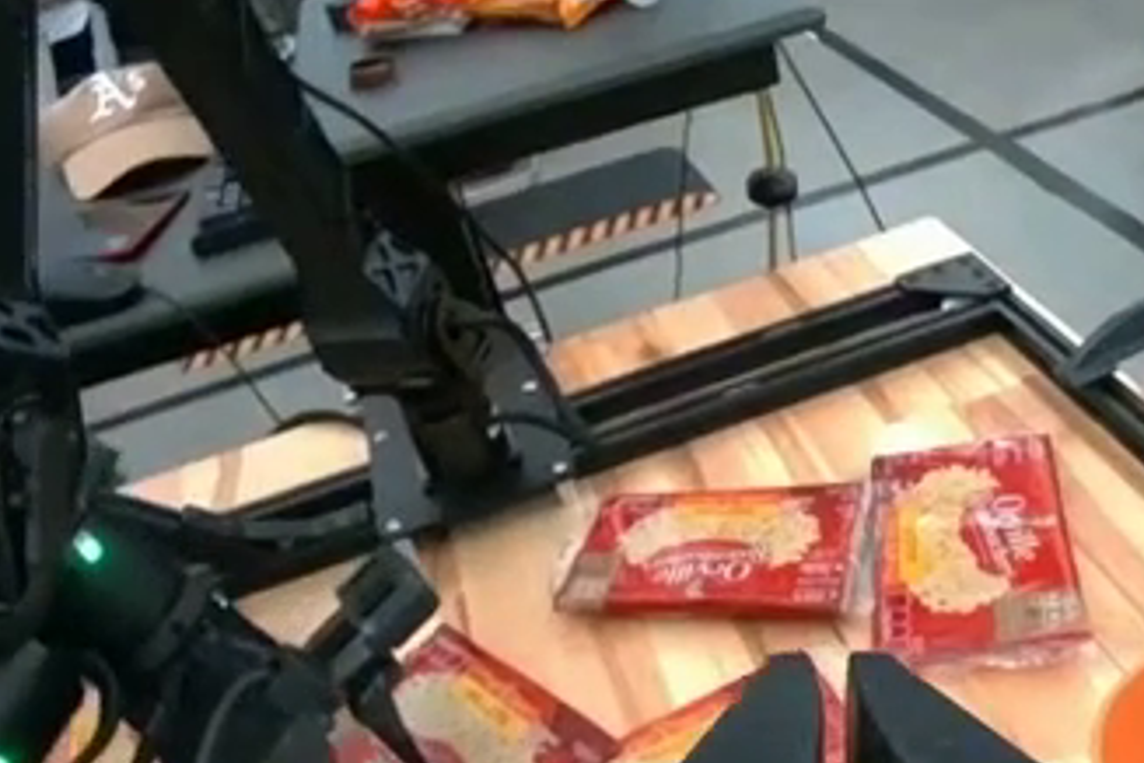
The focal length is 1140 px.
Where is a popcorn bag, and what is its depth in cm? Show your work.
Location: (977, 593)
Edges: (877, 552), (1073, 548)
Apparent size = √((1073 − 877)² + (552 − 548)²) = 196 px
Actual size ≈ 10.1 cm
Depth = focal length × actual size / apparent size = 1140 × 10.1 / 196 = 58.7 cm
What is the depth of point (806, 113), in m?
3.437
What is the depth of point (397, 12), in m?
1.066
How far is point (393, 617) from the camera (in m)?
0.479
